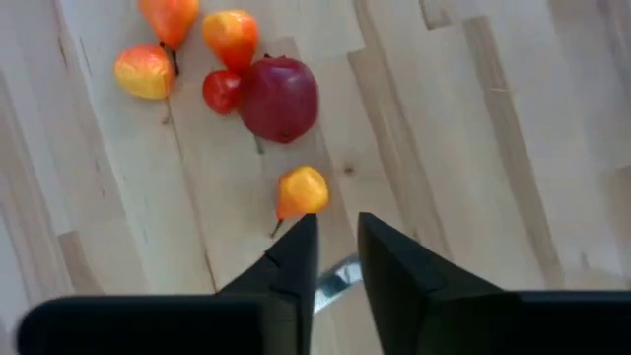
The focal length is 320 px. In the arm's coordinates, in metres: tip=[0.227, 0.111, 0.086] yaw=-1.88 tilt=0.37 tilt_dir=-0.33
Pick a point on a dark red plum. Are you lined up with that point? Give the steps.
Dark red plum: pixel (279, 97)
Where the gripper would land: (329, 207)
Error right in the picture: about -0.028 m
Error up in the picture: about 0.059 m
Picture right, in the arm's axes = (cos(yaw), sin(yaw)) = (cos(-1.88), sin(-1.88)) = (-0.304, -0.953)
Picture up, in the arm's axes = (-sin(yaw), cos(yaw)) = (0.953, -0.304)
Move = error right * picture right + error up * picture up = -0.028 * (-0.304, -0.953) + 0.059 * (0.953, -0.304) = (0.065, 0.009) m
Target = tip + move = (0.227, 0.111) + (0.065, 0.009) = (0.292, 0.120) m
Length of the move = sqrt(0.065^2 + 0.009^2) = 0.066 m
Lined up (within 0.02 m)? 0.066 >= 0.02, so no
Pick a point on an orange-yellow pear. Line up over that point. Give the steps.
Orange-yellow pear: pixel (300, 192)
Where the gripper would land: (329, 207)
Error right in the picture: about -0.018 m
Error up in the picture: about 0.010 m
Picture right, in the arm's axes = (cos(yaw), sin(yaw)) = (cos(-1.88), sin(-1.88)) = (-0.304, -0.953)
Picture up, in the arm's axes = (-sin(yaw), cos(yaw)) = (0.953, -0.304)
Move = error right * picture right + error up * picture up = -0.018 * (-0.304, -0.953) + 0.010 * (0.953, -0.304) = (0.015, 0.014) m
Target = tip + move = (0.227, 0.111) + (0.015, 0.014) = (0.242, 0.125) m
Length of the move = sqrt(0.015^2 + 0.014^2) = 0.021 m
Already lined up (within 0.02 m)? 0.021 >= 0.02, so no
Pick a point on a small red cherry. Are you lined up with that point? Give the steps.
Small red cherry: pixel (221, 89)
Where the gripper would land: (329, 207)
Error right in the picture: about -0.063 m
Error up in the picture: about 0.069 m
Picture right, in the arm's axes = (cos(yaw), sin(yaw)) = (cos(-1.88), sin(-1.88)) = (-0.304, -0.953)
Picture up, in the arm's axes = (-sin(yaw), cos(yaw)) = (0.953, -0.304)
Move = error right * picture right + error up * picture up = -0.063 * (-0.304, -0.953) + 0.069 * (0.953, -0.304) = (0.085, 0.039) m
Target = tip + move = (0.227, 0.111) + (0.085, 0.039) = (0.312, 0.150) m
Length of the move = sqrt(0.085^2 + 0.039^2) = 0.094 m
Lined up (within 0.02 m)? 0.094 >= 0.02, so no
